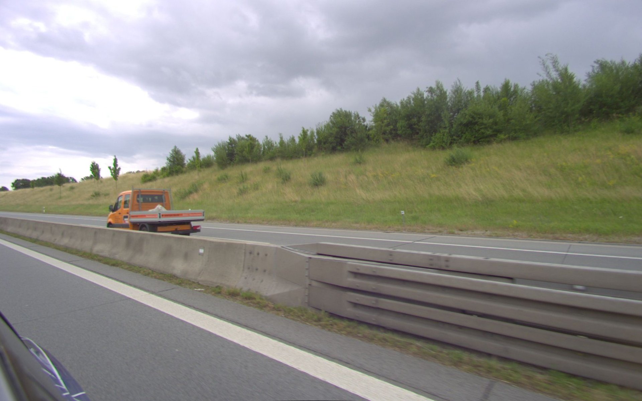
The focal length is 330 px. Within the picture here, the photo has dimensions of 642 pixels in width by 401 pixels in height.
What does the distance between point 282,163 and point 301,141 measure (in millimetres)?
6445

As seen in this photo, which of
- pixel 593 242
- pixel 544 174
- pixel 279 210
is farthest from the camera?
pixel 279 210

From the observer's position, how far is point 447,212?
19.7 m

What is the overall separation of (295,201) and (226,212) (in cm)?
1554

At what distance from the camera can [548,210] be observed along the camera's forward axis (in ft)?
55.0

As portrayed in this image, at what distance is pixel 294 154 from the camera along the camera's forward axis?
154 ft

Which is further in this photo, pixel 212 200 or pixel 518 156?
pixel 518 156

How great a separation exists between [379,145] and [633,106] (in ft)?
70.6

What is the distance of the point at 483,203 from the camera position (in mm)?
19276

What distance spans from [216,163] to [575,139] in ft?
151

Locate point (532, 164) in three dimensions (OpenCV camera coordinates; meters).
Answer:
(14.31, -2.25, 22.06)

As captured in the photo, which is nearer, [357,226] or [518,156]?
[357,226]

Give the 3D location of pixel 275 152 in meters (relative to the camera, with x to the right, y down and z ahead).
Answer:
(-5.99, -6.69, 49.24)

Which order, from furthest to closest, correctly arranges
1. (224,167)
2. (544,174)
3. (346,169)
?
(224,167), (346,169), (544,174)

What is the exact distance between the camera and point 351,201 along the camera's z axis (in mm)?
25224

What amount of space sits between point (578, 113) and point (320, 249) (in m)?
24.9

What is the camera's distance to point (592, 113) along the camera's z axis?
28109 mm

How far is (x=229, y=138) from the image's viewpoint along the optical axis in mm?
57757

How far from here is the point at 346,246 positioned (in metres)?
12.5

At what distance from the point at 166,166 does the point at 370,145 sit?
4254 cm

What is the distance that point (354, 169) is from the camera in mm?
33212

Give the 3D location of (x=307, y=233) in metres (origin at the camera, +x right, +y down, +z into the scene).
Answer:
(-0.46, 1.80, 18.23)

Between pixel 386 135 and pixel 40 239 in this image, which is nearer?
pixel 40 239
